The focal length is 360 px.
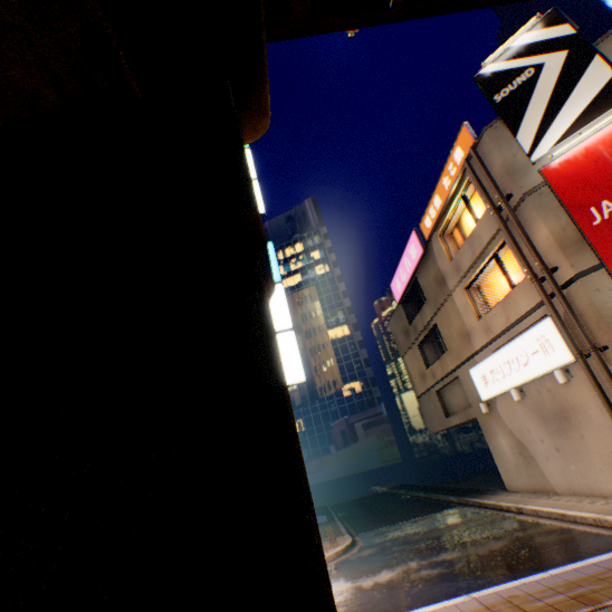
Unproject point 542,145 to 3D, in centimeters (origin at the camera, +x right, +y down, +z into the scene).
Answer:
(722, -489, 1111)

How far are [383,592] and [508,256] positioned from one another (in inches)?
454

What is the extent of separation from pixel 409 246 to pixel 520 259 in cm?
886

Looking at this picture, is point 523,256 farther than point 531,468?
No

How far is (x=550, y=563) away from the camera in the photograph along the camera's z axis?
7.31 metres

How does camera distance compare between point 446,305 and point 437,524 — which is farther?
point 446,305

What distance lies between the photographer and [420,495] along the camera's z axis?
2307 cm

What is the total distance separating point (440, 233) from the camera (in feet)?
56.1

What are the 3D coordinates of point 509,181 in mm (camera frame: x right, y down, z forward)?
(6627, -4032, 11775)

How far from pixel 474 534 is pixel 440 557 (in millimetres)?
2158

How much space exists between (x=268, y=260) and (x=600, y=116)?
11641 mm

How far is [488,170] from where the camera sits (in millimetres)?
12672

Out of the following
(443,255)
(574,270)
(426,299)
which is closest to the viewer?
(574,270)

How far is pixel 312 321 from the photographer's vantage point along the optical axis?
44.6m

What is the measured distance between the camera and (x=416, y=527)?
14.0m

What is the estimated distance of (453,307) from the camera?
1707 cm

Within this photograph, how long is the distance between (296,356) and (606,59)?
57.7 ft

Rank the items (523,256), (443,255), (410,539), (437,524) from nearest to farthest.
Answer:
(523,256), (410,539), (437,524), (443,255)

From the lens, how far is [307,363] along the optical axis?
145ft

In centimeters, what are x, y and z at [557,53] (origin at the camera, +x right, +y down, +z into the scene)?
(774, -776, 1124)

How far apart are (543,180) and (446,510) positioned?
13.9m

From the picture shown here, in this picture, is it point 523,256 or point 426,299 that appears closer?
point 523,256

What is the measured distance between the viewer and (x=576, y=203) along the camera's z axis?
1023 centimetres
